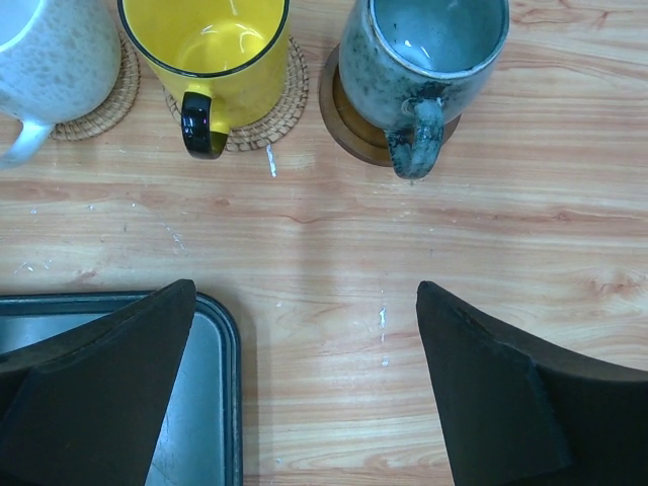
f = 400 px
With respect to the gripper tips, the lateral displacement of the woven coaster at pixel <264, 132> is 0.035 m left.
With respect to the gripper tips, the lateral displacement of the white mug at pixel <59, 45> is 0.134 m left.
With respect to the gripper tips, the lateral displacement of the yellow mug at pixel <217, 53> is 0.069 m left.
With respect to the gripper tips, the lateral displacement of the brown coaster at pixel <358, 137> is 0.034 m right.
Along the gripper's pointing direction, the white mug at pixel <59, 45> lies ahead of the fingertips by 0.133 m.
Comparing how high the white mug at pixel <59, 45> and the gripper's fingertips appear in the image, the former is higher.
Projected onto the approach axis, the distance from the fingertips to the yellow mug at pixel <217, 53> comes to 0.207 m.
